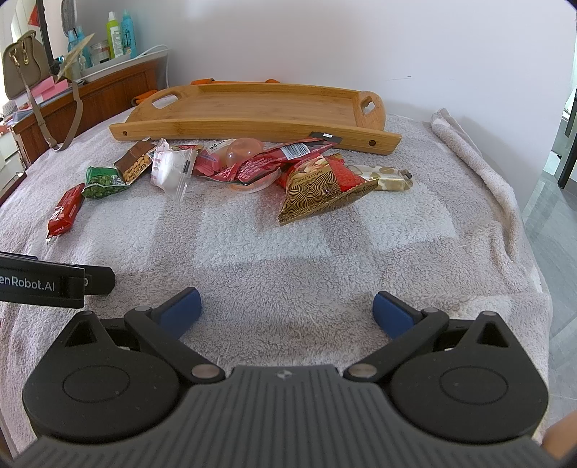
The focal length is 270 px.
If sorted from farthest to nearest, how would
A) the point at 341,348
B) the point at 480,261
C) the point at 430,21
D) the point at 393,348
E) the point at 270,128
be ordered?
the point at 430,21, the point at 270,128, the point at 480,261, the point at 341,348, the point at 393,348

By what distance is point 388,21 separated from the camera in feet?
1.22

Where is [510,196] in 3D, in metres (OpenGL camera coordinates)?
(0.236, 0.035, -0.208)

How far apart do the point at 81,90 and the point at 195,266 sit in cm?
65.3

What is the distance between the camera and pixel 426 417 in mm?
38

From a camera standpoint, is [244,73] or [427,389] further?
[244,73]

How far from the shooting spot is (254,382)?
0.05 metres

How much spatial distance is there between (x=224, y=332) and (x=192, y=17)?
2.667ft

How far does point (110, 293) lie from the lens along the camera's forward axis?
0.492 ft

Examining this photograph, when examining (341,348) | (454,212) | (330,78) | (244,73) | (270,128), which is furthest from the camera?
(244,73)

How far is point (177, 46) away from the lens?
0.64m

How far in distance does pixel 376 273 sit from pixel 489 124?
0.47m

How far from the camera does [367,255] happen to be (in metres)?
0.17

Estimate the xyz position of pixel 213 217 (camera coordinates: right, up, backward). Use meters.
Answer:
(-0.054, 0.009, -0.199)

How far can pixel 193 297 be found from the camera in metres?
0.13

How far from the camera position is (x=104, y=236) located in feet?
0.62

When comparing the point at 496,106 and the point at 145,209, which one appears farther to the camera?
the point at 496,106

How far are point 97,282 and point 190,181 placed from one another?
13.0 centimetres

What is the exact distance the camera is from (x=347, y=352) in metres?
0.12

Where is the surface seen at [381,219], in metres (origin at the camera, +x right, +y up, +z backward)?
(0.074, 0.008, -0.200)

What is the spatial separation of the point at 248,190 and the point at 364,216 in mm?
96

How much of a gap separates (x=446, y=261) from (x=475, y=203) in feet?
0.35

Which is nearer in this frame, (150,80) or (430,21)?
(430,21)
